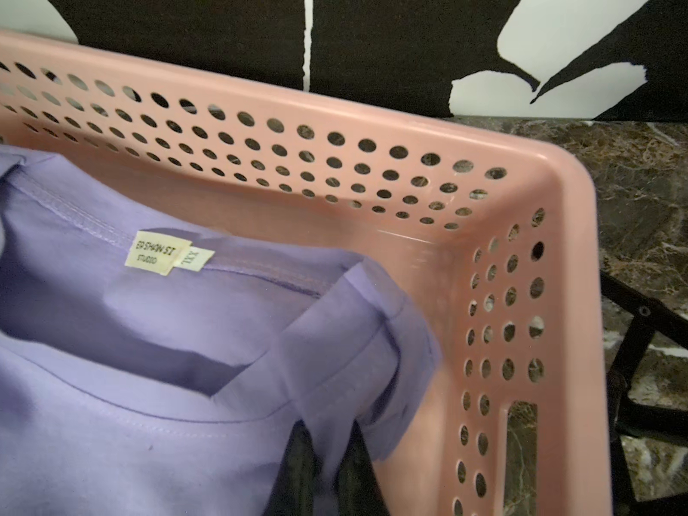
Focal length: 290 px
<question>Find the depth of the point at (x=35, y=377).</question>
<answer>~9.7 cm</answer>
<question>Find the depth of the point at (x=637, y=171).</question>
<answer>~22.9 cm</answer>
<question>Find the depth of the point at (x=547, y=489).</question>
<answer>~8.9 cm</answer>
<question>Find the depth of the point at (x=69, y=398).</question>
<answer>~9.8 cm</answer>
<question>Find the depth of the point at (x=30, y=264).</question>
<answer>~11.7 cm</answer>
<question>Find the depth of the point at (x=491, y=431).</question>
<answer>~12.1 cm</answer>
